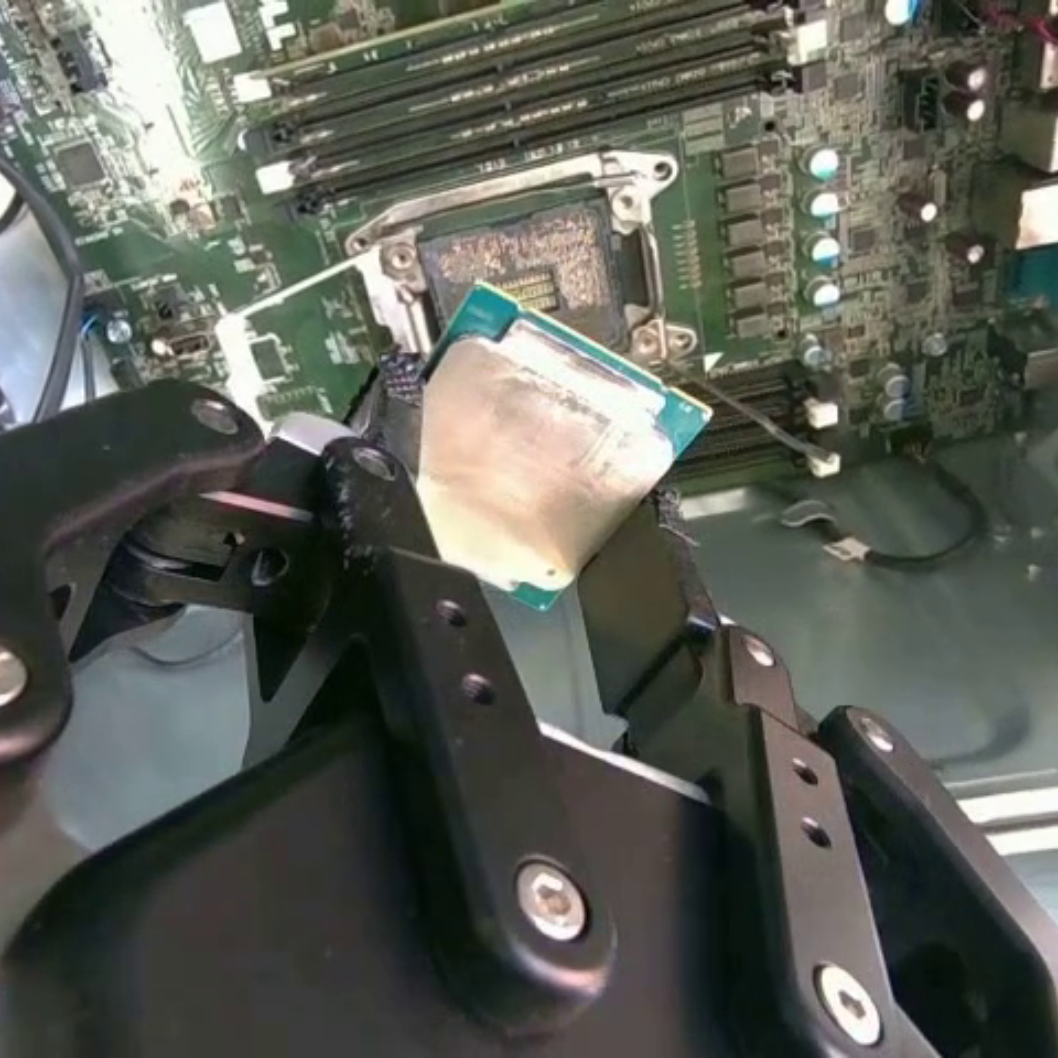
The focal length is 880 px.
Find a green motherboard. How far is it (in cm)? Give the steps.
Pixel: (726, 186)
Endpoints: (73, 228), (977, 228)
Apparent size = 977 - 73 = 904 px
True size ≈ 27.9 cm
Depth = focal length * true size / apparent size = 880 * 27.9 / 904 = 27.2 cm
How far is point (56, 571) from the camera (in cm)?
7.8
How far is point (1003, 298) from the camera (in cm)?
27.9
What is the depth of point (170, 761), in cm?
28.3
